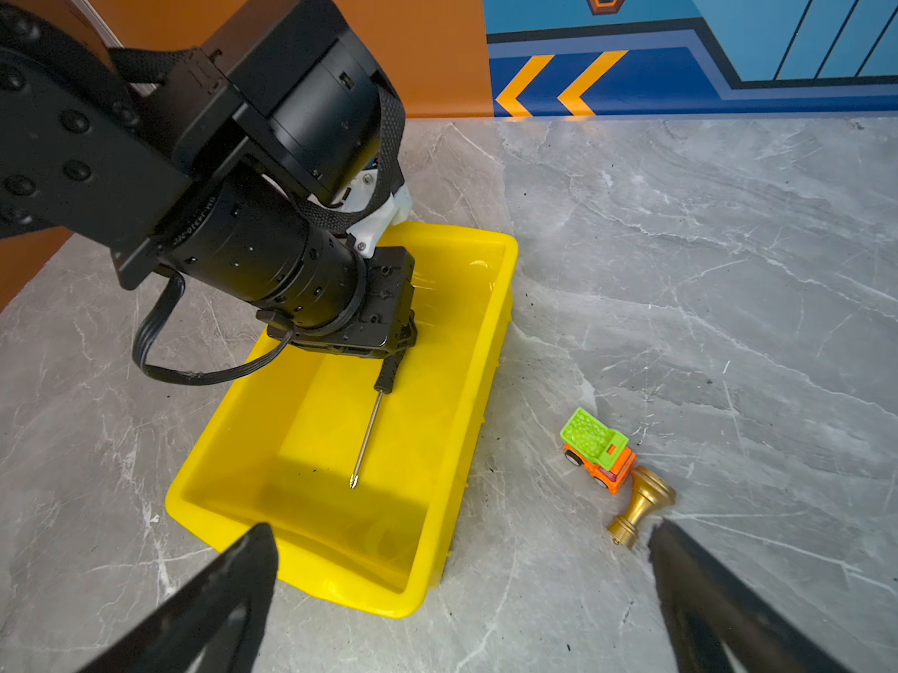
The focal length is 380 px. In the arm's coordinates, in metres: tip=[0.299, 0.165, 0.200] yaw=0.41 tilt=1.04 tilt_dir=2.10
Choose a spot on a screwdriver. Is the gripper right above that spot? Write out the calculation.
Screwdriver: at (368, 433)
Spot straight below the gripper: (520, 574)
Offset right in the picture ≈ -0.115 m
Offset up in the picture ≈ 0.091 m
Picture right, in the arm's axes = (cos(yaw), sin(yaw)) = (cos(0.41), sin(0.41)) = (0.917, 0.399)
Picture up, in the arm's axes = (-sin(yaw), cos(yaw)) = (-0.399, 0.917)
Move = offset right * picture right + offset up * picture up = -0.115 * (0.917, 0.399) + 0.091 * (-0.399, 0.917) = (-0.142, 0.038) m
New position = tip + move = (0.299, 0.165) + (-0.142, 0.038) = (0.157, 0.203) m
Distance to move = sqrt((-0.142)^2 + 0.038^2) = 0.147 m
Lined up (within 0.02 m)? 0.147 >= 0.02, so no
